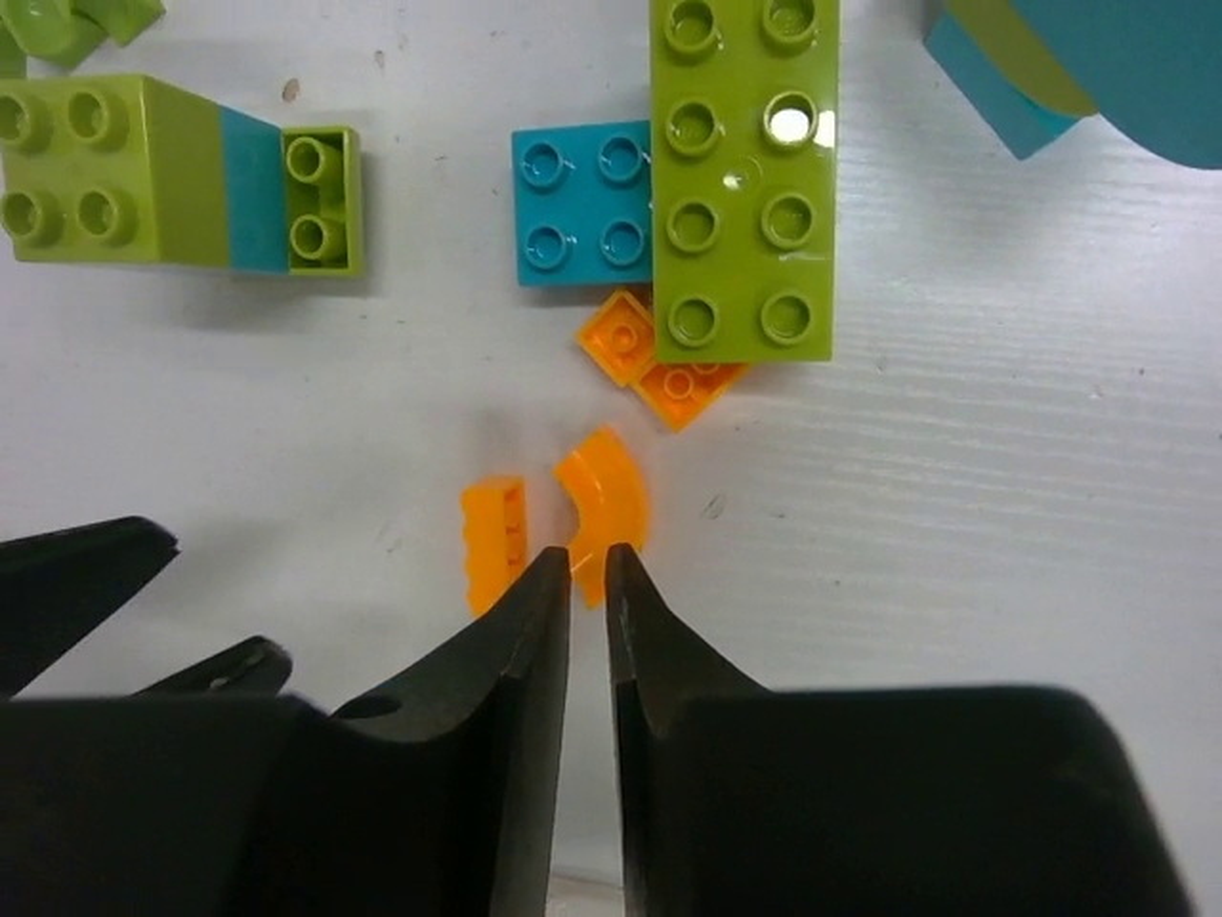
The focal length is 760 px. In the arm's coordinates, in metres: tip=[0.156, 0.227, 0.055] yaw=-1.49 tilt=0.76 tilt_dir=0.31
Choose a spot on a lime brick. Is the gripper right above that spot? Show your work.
Lime brick: at (745, 67)
Where the gripper would land: (617, 530)
Error right in the image ~ 0.030 m
Error up in the image ~ 0.087 m
Image right, in the arm's axes = (cos(yaw), sin(yaw)) = (cos(-1.49), sin(-1.49)) = (0.081, -0.997)
Image up, in the arm's axes = (-sin(yaw), cos(yaw)) = (0.997, 0.081)
Move = error right * image right + error up * image up = 0.030 * (0.081, -0.997) + 0.087 * (0.997, 0.081) = (0.089, -0.023) m
Goal = tip + move = (0.156, 0.227) + (0.089, -0.023) = (0.245, 0.204) m
Distance to move = sqrt(0.089**2 + (-0.023)**2) = 0.092 m
Lined up (within 0.02 m)? 0.092 >= 0.02, so no
